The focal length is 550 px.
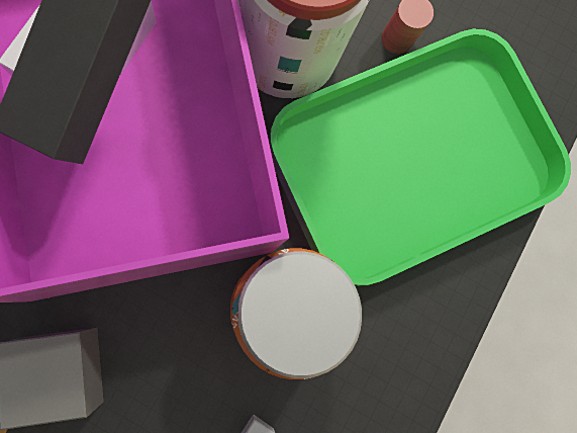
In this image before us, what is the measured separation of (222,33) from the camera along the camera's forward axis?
463mm

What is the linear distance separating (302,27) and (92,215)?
22.8 cm

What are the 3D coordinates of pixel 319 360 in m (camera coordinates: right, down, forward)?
(0.019, 0.091, 0.349)

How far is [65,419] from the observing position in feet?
1.21

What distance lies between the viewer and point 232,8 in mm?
361

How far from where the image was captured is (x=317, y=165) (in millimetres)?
473

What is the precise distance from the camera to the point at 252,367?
445mm

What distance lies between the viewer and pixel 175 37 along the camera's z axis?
0.47 m

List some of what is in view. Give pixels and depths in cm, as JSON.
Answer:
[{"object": "box", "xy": [73, 56], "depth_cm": 33.8}, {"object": "tray", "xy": [417, 155], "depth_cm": 48.5}, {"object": "cylinder", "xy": [407, 23], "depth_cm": 45.1}]

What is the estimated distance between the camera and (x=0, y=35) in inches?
17.89

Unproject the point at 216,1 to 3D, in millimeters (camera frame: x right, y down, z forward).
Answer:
(-61, -183, 461)

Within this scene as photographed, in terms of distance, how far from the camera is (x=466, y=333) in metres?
0.47
